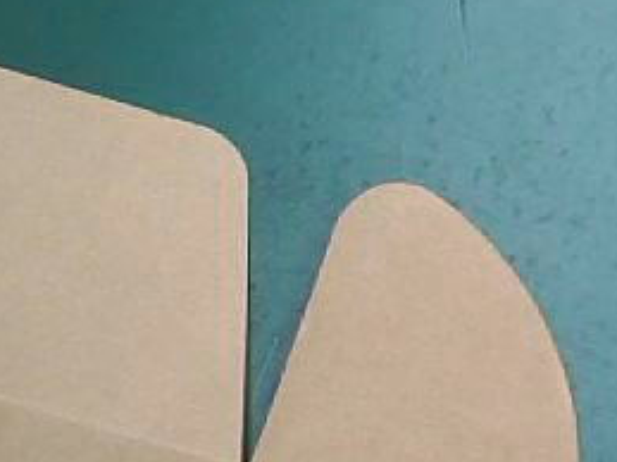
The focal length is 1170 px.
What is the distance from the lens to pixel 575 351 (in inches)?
13.73

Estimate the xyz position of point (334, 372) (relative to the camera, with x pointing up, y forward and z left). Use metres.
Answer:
(-0.043, 0.360, -0.008)

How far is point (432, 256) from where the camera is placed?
14.32 inches

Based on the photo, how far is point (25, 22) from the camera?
40.9cm

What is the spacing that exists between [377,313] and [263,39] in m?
0.099

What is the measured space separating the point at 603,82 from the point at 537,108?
2.3cm

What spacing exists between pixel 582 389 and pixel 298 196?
108 millimetres

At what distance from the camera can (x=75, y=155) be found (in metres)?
0.394

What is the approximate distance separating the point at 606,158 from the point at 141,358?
0.515 ft

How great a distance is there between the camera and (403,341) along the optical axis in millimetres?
359

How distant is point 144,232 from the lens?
15.08 inches

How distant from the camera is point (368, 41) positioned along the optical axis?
0.385 m

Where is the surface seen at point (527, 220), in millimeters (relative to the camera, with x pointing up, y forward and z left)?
(3, 361, -68)

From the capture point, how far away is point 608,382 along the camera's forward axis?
13.57 inches

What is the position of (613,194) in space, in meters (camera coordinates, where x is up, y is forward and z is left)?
(0.012, 0.358, -0.095)

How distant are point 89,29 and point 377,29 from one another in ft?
0.311

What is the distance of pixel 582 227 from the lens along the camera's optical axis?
14.07 inches

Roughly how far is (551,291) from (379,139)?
0.074m
